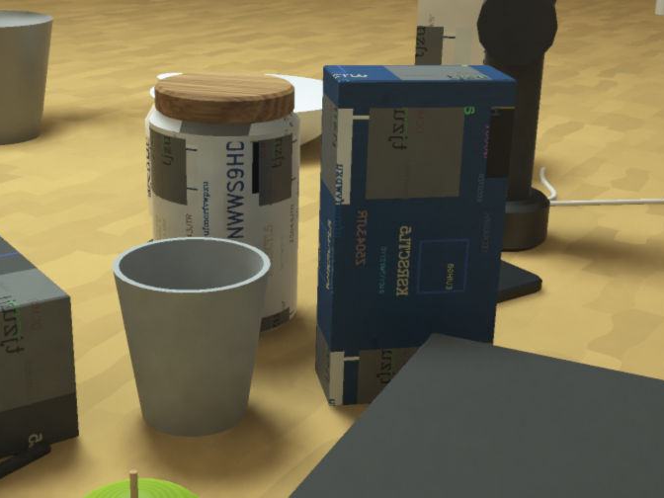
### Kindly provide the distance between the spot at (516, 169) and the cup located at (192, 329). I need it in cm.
34.9 cm

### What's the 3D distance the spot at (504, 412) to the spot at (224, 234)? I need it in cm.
21.5 cm

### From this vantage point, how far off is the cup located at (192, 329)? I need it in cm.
46.0 cm

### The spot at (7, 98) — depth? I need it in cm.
96.6 cm

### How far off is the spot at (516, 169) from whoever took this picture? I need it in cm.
73.5 cm

